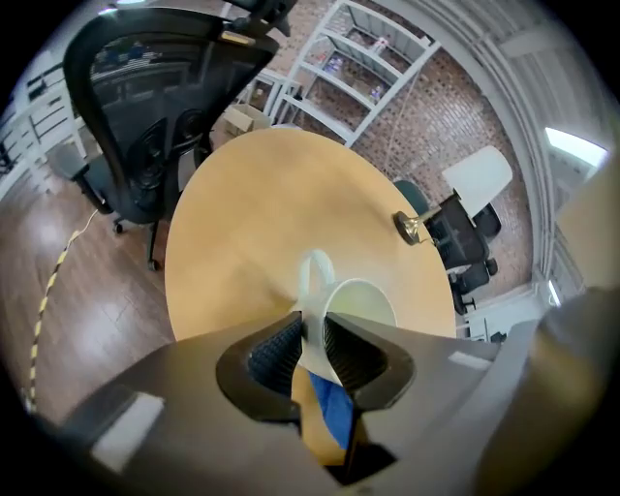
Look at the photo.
I'm wondering how far the spot at (191, 149) is from the handle near (315, 269). No need to be exact.
513 millimetres
The handle near (315, 269) is how far from the camera? No need to be exact.
206 millimetres
farther from camera: the spot at (351, 212) or the spot at (303, 120)?
the spot at (303, 120)
At what distance from the camera does the spot at (191, 149) appear? No need to be exact.
327 millimetres
Looking at this photo, what's the depth of the spot at (397, 188)? No need to be exact.
1067 millimetres
How far does the camera sit from the spot at (271, 299)? No need to be exact.
159 millimetres
